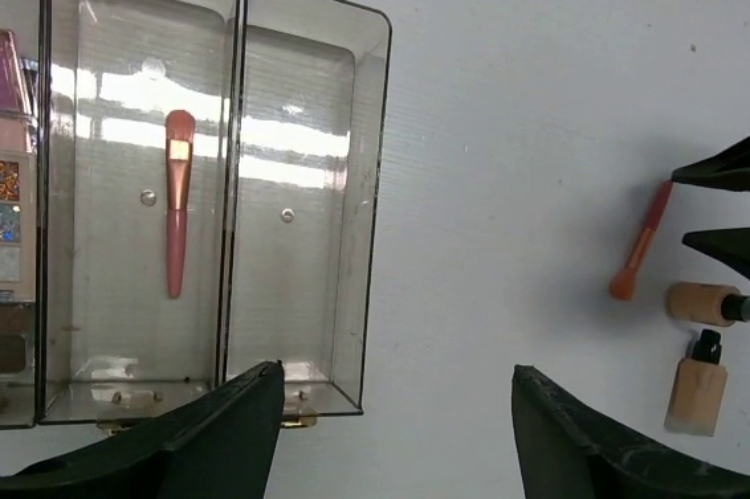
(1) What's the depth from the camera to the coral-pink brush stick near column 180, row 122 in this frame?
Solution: Maybe 29.5cm.
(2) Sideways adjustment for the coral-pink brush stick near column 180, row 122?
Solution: About 12.9cm left, I think.
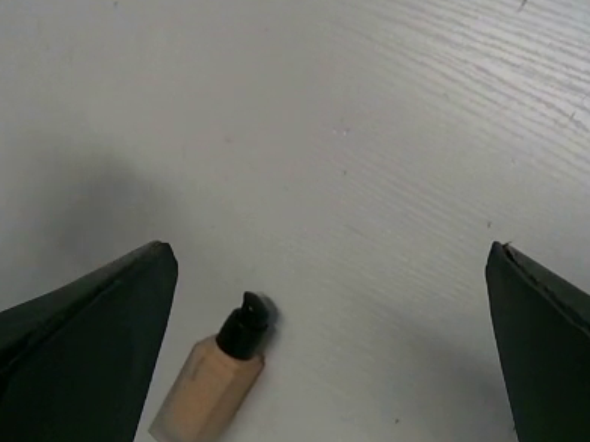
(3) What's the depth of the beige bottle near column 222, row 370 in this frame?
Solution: Maybe 31.7cm.
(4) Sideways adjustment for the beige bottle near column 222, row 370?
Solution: About 6.5cm left, I think.
